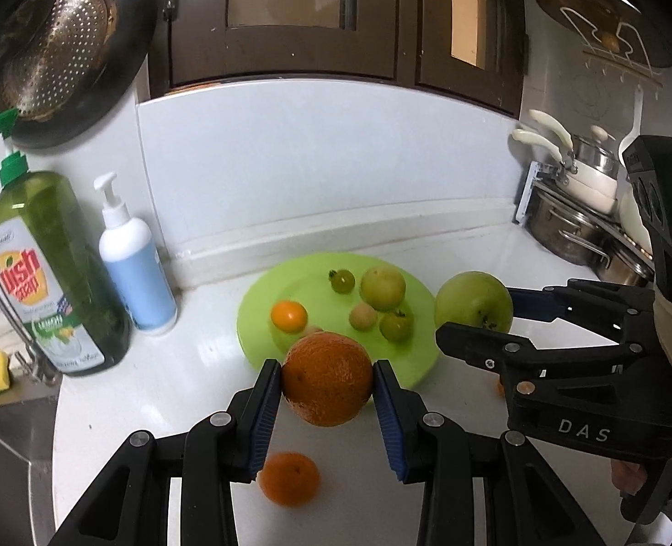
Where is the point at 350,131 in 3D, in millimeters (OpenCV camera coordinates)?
(21, -188, 338)

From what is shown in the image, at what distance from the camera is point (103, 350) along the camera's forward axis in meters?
0.210

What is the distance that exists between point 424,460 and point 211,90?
0.347m

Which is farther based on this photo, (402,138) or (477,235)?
(477,235)

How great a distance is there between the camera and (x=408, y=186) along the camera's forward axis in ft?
1.408

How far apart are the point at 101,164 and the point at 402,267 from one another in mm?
420

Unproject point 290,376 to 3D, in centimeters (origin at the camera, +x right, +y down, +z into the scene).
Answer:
(-1.8, 4.0, 10.4)

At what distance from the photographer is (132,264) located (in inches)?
8.44

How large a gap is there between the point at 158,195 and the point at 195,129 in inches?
3.49

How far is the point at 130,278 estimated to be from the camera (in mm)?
219

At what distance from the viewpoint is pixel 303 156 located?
0.333m

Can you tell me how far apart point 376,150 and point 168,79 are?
305mm

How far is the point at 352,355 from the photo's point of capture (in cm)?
10.8

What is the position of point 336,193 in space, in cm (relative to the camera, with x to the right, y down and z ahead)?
(0.1, -11.1, 38.4)

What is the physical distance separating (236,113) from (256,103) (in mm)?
26

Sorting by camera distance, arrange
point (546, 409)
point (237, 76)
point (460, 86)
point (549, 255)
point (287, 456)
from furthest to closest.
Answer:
point (549, 255) > point (460, 86) > point (237, 76) > point (287, 456) > point (546, 409)

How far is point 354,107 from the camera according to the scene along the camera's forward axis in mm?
320

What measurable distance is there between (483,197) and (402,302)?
371mm

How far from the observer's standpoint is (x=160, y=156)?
0.252 meters

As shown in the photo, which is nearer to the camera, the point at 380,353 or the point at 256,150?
the point at 380,353

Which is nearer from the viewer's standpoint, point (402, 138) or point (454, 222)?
point (402, 138)

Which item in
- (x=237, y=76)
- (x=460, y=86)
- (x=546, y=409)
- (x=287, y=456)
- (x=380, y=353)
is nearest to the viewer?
(x=546, y=409)

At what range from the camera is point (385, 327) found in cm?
27.4
